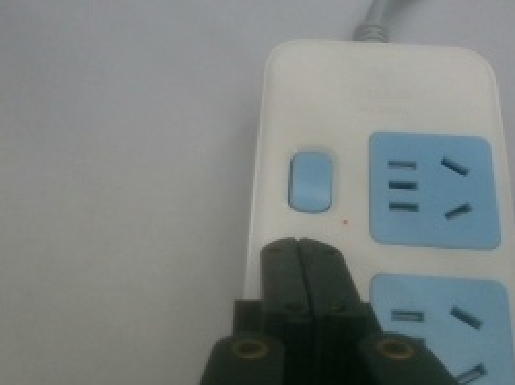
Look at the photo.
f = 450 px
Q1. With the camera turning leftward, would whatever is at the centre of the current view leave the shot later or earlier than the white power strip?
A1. later

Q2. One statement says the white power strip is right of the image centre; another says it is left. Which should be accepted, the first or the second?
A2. the first

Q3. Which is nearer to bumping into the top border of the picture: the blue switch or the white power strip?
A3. the white power strip

